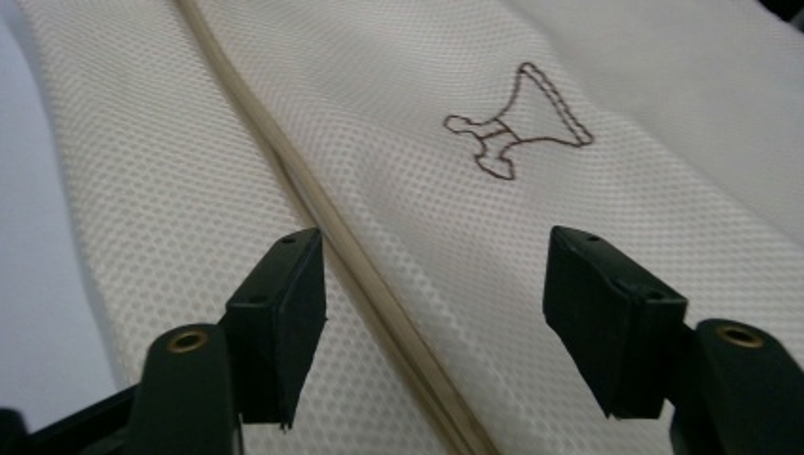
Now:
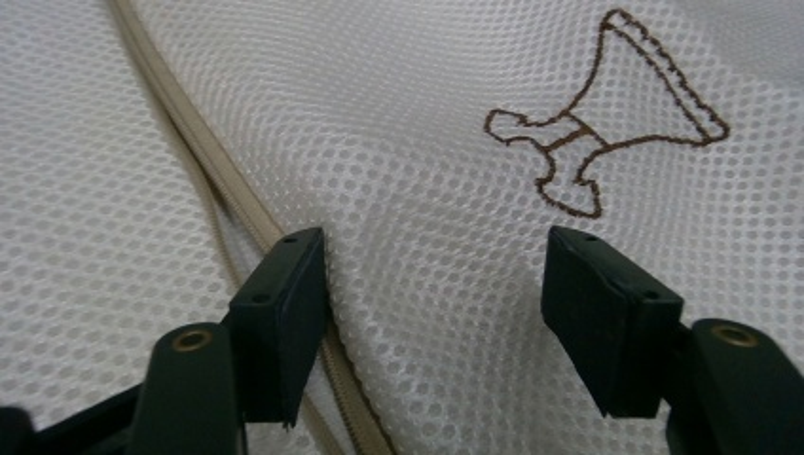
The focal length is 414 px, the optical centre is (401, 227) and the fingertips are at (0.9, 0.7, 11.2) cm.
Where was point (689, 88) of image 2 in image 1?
[570, 113]
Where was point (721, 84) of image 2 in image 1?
[588, 112]
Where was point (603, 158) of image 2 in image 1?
[517, 147]
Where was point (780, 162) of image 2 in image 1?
[627, 162]
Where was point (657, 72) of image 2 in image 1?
[551, 102]
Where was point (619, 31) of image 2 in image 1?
[529, 74]
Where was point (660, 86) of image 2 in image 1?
[553, 110]
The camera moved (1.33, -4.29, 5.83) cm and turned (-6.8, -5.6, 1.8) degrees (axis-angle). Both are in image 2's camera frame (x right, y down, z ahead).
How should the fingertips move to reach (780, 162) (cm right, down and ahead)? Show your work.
Match in image 1: (627, 162)
Lens distortion: small
Corrected for the turn = (627, 162) rotated by (6.8, 5.6, -1.8) degrees = (687, 96)
Shift in x = 687 − 780 = -93 px
Pixels from centre = 687 − 401 = 286 px
Depth = (focal length × move right − pixels from centre × move ahead) / shift = (414 × 1.33 − 286 × 5.83) / (-93) = (550.62 − 1667.38) / (-93) = -1116.76 / (-93) = 12.0 cm
Right of the camera = (x − centre x) × depth / focal length = (780 − 401) × 12.0 / 414 = 11.0 cm
Down from the camera = (y − centre y) × depth / focal length = (162 − 227) × 12.0 / 414 = -1.9 cm
Offset = (right, down, depth) − fingertips = (11.0, -1.9, 12.0) − (0.9, 0.7, 11.2) = (10.1, -2.6, 0.8) cm
Between the fingers? no
